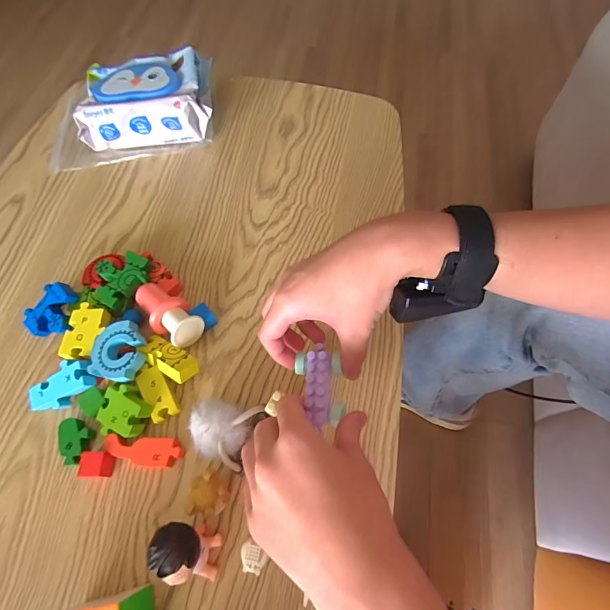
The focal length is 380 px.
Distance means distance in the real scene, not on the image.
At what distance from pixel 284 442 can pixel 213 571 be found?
0.159 metres

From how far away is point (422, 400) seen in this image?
60.7 cm

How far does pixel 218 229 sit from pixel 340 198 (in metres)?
0.155

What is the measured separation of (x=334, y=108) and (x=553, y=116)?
0.546 m

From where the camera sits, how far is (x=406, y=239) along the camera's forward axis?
243 mm

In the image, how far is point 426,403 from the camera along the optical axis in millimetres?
618

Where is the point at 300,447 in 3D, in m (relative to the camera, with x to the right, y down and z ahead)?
(-0.003, 0.086, 0.229)

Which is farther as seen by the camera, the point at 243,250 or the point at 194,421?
the point at 243,250

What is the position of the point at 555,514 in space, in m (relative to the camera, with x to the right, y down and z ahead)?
(0.375, 0.313, 0.567)

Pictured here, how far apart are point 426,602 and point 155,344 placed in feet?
0.991

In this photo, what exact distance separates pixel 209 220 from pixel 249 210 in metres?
0.050

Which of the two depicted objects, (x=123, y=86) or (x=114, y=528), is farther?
(x=123, y=86)

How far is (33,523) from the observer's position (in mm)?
329

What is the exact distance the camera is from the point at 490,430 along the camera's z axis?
758mm

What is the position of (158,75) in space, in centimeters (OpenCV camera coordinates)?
(-18.9, -29.6, 49.0)

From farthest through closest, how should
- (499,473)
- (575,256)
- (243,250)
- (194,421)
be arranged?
(499,473) > (243,250) > (194,421) > (575,256)

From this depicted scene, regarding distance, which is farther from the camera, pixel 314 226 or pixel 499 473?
pixel 499 473

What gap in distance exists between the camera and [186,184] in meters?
0.492

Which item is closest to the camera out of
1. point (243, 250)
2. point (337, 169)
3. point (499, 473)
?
point (243, 250)

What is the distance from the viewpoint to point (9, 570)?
315 millimetres

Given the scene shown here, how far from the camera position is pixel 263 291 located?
16.44 inches

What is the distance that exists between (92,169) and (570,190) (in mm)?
852

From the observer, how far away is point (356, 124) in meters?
0.532
